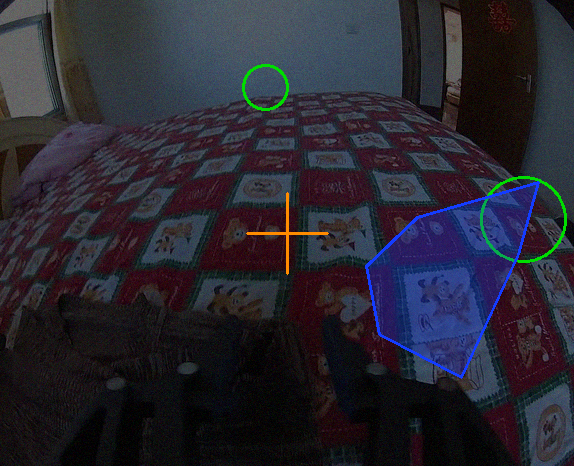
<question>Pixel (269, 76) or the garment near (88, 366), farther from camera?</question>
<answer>My answer is pixel (269, 76).</answer>
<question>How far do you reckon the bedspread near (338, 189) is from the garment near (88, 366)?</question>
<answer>It comes to 34.1 centimetres.</answer>
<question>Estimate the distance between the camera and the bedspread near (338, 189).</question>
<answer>That's 31.9 centimetres.</answer>
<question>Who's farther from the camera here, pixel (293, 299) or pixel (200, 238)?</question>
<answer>Pixel (200, 238) is further away.</answer>
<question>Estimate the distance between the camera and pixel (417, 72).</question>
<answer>Estimated at 273.9 centimetres.</answer>
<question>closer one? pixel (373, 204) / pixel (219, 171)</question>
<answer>Looks like pixel (373, 204).</answer>
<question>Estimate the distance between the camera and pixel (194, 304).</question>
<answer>Roughly 20.2 centimetres.</answer>
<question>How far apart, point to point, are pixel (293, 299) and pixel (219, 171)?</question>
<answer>It's about 27.2 centimetres.</answer>
